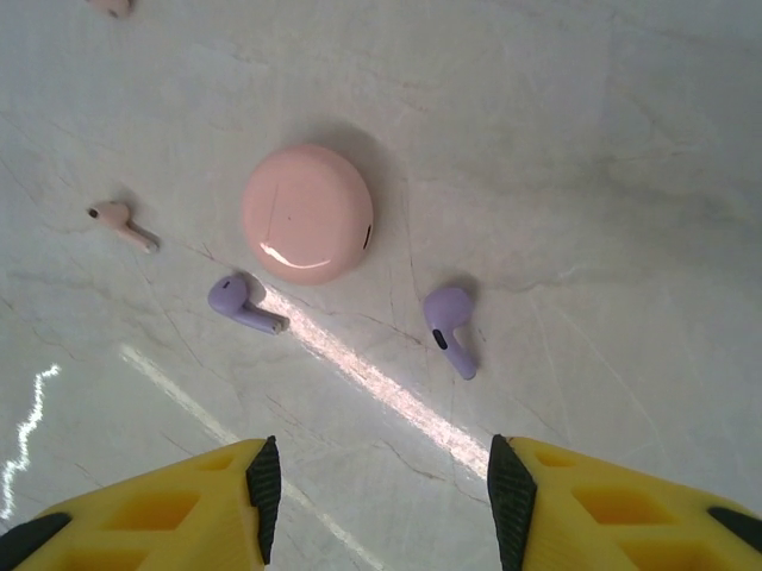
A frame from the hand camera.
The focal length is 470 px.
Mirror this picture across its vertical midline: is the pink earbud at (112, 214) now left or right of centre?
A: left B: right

B

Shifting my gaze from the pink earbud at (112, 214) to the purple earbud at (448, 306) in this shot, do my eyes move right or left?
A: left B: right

B

